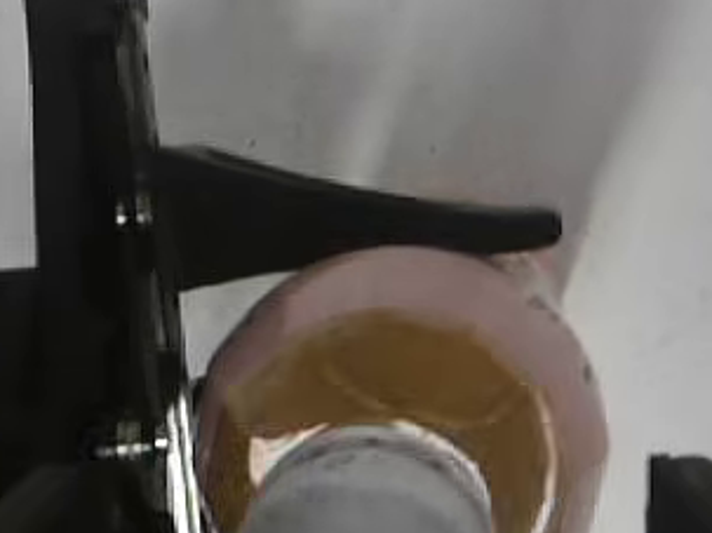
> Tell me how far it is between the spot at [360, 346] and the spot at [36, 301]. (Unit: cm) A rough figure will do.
Best guess: 6 cm.
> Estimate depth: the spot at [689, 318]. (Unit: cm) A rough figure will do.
It's roughly 32 cm from the lens.
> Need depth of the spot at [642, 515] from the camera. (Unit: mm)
332 mm.
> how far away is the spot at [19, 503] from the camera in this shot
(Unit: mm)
I'd say 105 mm.
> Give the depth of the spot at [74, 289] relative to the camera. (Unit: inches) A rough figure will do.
Estimated at 8 in.
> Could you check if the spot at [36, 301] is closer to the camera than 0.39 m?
Yes.
